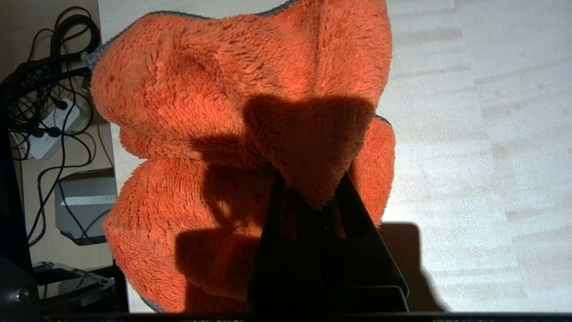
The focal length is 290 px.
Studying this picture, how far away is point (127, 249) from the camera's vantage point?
125 mm

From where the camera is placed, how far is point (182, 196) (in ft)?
0.415

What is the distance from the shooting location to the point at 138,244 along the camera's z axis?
0.410 ft

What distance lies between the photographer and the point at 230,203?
127 mm

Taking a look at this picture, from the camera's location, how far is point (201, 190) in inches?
5.00

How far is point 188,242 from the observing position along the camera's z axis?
12.6cm
